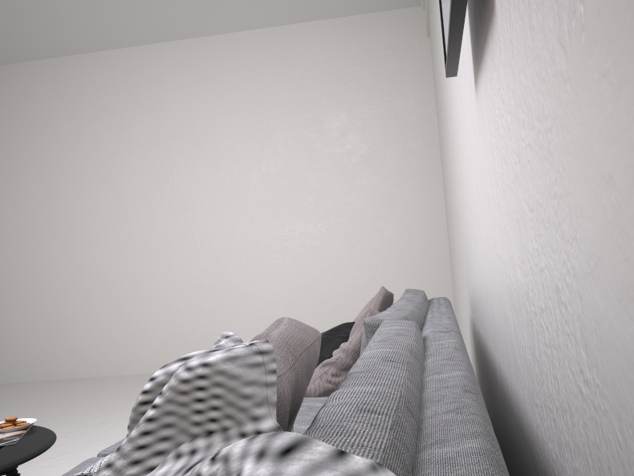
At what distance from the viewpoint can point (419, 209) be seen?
259 inches

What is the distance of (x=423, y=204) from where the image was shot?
6583 mm

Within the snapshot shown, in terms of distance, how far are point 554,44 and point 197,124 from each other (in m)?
6.46

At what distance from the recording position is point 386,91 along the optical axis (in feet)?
21.9

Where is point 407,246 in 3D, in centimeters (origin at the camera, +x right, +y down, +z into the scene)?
(84, 8, 660)

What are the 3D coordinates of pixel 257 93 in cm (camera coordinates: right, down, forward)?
(-57, -138, 687)

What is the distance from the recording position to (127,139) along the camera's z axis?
7071 mm

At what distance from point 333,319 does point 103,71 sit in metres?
3.35

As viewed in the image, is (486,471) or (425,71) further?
(425,71)

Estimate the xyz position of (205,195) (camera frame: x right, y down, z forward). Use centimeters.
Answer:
(-108, -41, 693)

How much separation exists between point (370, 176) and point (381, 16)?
149 centimetres

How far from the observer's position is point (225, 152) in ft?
22.6

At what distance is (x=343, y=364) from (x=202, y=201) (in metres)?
4.68

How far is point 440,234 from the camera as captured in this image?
6.55 metres

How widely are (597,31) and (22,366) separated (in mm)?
7528

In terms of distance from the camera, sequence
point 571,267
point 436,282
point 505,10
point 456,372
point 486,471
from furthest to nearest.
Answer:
point 436,282 → point 456,372 → point 505,10 → point 571,267 → point 486,471

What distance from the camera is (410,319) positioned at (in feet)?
6.76

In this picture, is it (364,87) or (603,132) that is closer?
(603,132)

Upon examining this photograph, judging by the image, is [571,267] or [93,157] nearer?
[571,267]

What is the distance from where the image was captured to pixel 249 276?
269 inches

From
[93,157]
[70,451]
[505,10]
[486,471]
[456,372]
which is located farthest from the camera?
[93,157]

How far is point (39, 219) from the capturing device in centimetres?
721

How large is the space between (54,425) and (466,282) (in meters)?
3.03
